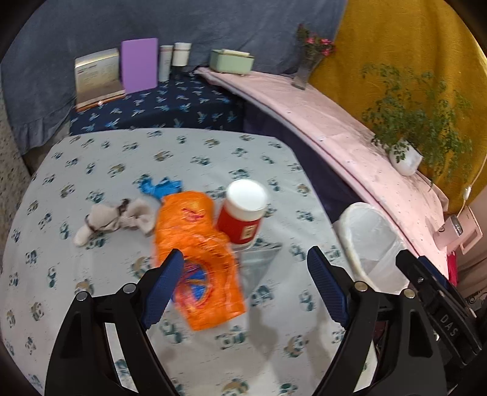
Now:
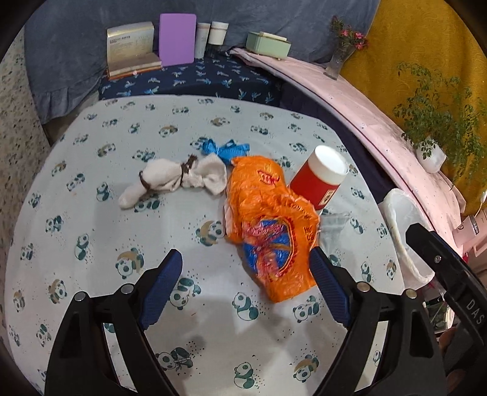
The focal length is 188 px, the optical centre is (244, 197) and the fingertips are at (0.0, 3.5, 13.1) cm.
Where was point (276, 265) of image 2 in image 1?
[193, 298]
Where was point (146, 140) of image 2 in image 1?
[98, 180]
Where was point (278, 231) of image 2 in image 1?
[193, 268]
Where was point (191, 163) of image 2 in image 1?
[126, 206]
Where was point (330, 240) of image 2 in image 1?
[252, 274]
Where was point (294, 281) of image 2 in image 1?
[214, 313]
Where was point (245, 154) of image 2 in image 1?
[177, 191]
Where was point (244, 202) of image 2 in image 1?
[163, 242]
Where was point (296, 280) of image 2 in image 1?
[215, 311]
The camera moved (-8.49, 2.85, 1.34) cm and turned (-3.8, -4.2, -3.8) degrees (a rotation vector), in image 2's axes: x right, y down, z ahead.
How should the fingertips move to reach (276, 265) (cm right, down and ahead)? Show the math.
In image 1: (193, 298)
Lens distortion: too large to triangulate
Depth ≈ 18.3 cm
Right of the camera ≈ 3.3 cm
Down from the camera ≈ 7.0 cm
From the fingertips = (right, down, depth) − fingertips = (3.3, 7.0, 18.3) − (0.0, 3.5, 13.1) = (3.3, 3.5, 5.2) cm
If I closed now, would that point be between the fingertips? no
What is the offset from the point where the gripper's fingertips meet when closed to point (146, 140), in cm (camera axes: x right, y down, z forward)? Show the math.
In image 1: (98, 180)
Lens distortion: too large to triangulate
Depth ≈ 27.2 cm
Right of the camera ≈ -16.3 cm
Down from the camera ≈ -9.6 cm
From the fingertips = (right, down, depth) − fingertips = (-16.3, -9.6, 27.2) − (0.0, 3.5, 13.1) = (-16.3, -13.1, 14.1) cm
If I closed now, would that point be between the fingertips? no
